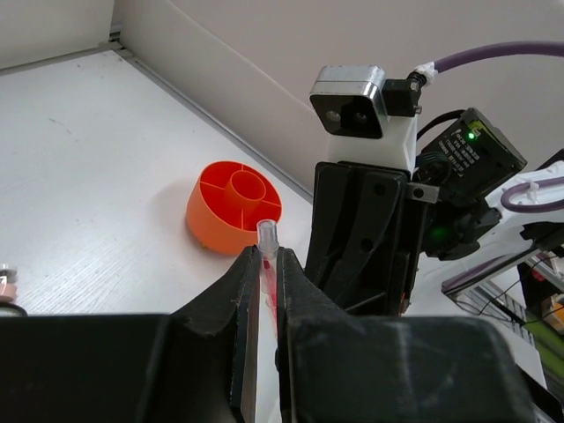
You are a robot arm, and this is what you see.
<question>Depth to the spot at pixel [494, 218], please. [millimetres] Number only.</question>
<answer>329</answer>
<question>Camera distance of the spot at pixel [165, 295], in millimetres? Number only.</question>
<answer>500</answer>
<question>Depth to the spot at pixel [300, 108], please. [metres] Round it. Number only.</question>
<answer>0.77</answer>
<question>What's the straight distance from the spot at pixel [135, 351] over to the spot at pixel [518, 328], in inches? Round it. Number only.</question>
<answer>43</answer>
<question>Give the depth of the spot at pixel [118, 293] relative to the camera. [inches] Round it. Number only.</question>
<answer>18</answer>
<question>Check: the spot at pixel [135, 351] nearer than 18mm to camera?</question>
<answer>no</answer>
